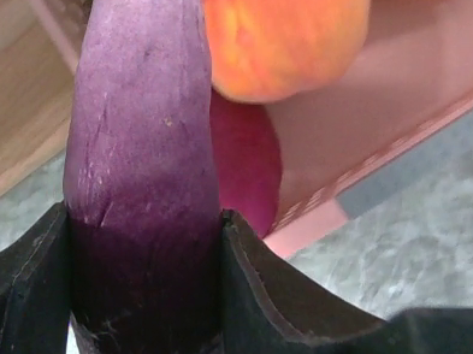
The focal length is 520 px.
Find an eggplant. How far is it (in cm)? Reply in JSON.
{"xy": [142, 93], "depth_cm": 11.8}
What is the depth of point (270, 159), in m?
0.233
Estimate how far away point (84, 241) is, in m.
0.121
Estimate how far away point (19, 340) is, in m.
0.075
